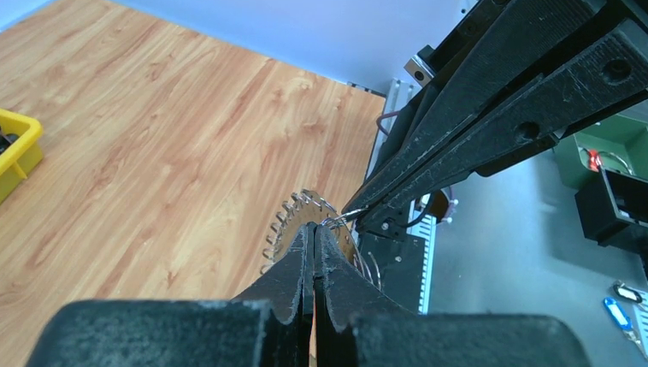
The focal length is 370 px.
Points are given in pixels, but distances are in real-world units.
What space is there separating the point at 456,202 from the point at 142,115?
548 millimetres

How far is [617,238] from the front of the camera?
24.91 inches

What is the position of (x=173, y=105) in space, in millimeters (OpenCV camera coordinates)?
(-261, -135, 639)

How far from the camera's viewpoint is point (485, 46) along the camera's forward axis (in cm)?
13.6

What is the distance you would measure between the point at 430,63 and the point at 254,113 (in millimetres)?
511

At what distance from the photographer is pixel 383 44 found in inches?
30.23

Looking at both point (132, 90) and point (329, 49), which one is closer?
point (132, 90)

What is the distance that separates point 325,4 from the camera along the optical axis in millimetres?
739

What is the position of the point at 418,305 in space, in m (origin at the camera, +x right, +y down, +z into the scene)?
(0.130, 0.169, 0.508)

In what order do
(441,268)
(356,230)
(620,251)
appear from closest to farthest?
(356,230), (441,268), (620,251)

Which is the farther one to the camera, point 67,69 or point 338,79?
point 338,79

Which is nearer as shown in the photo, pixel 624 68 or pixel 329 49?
pixel 624 68

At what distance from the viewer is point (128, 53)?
695 millimetres

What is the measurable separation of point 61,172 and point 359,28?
1.934 ft

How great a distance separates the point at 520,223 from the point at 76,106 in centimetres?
77.3

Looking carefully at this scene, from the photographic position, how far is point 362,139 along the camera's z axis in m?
0.692

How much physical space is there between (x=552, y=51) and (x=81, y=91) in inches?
27.40

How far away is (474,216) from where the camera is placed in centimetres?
63.3

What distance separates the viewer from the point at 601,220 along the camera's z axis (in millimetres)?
633

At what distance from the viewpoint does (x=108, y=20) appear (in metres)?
0.743

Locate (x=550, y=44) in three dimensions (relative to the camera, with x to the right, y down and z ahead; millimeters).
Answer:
(76, -47, 125)

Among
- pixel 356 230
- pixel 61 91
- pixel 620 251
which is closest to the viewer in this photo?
pixel 356 230

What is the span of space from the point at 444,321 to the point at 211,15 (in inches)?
36.10
